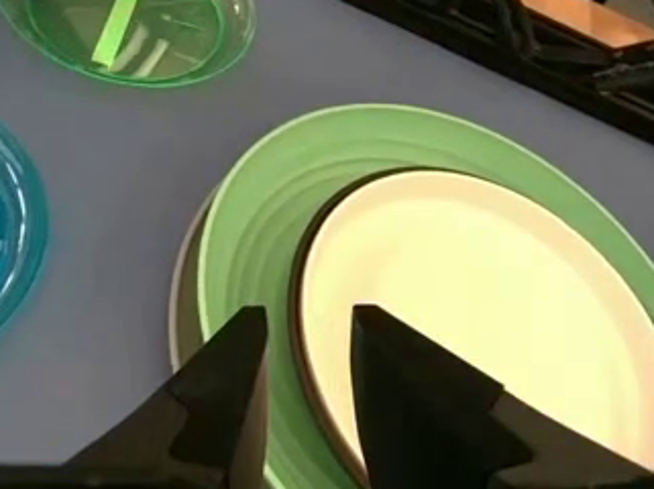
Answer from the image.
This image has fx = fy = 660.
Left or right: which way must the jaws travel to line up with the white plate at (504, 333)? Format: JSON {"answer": "right"}
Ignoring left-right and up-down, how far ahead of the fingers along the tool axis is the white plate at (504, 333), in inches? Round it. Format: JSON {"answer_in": 7}
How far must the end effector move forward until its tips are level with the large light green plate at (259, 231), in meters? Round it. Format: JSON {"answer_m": 0.18}
